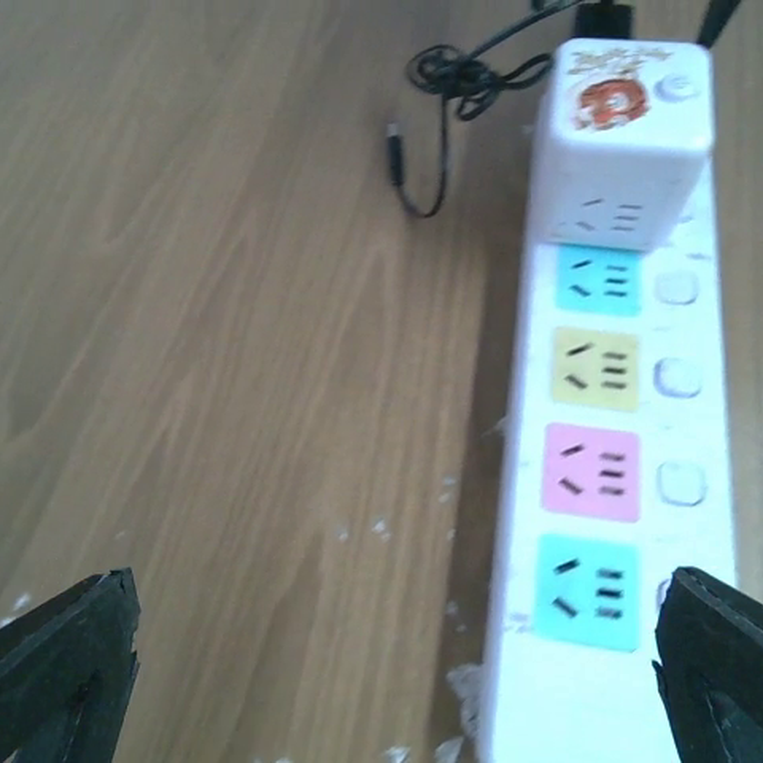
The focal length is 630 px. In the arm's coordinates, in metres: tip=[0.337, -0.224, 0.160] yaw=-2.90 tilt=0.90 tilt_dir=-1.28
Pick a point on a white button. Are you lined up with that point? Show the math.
White button: at (682, 477)
Spot straight below the gripper: (421, 658)
Offset right in the picture ≈ 0.095 m
Offset up in the picture ≈ 0.056 m
Picture right, in the arm's axes = (cos(yaw), sin(yaw)) = (cos(-2.90), sin(-2.90)) = (-0.971, -0.239)
Picture up, in the arm's axes = (-sin(yaw), cos(yaw)) = (0.239, -0.971)
Move = offset right × picture right + offset up × picture up = 0.095 × (-0.971, -0.239) + 0.056 × (0.239, -0.971) = (-0.079, -0.077) m
New position = tip + move = (0.337, -0.224) + (-0.079, -0.077) = (0.258, -0.301) m
Distance to move = √((-0.079)² + (-0.077)²) = 0.110 m
Lined up (within 0.02 m)? 0.110 ≥ 0.02, so no
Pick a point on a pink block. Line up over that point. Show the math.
Pink block: at (590, 464)
Spot straight below the gripper: (421, 658)
Offset right in the picture ≈ 0.064 m
Offset up in the picture ≈ 0.062 m
Picture right, in the arm's axes = (cos(yaw), sin(yaw)) = (cos(-2.90), sin(-2.90)) = (-0.971, -0.239)
Picture up, in the arm's axes = (-sin(yaw), cos(yaw)) = (0.239, -0.971)
Move = offset right × picture right + offset up × picture up = 0.064 × (-0.971, -0.239) + 0.062 × (0.239, -0.971) = (-0.047, -0.075) m
New position = tip + move = (0.337, -0.224) + (-0.047, -0.075) = (0.290, -0.299) m
Distance to move = √((-0.047)² + (-0.075)²) = 0.089 m
Lined up before the move (within 0.02 m)? 0.089 ≥ 0.02, so no
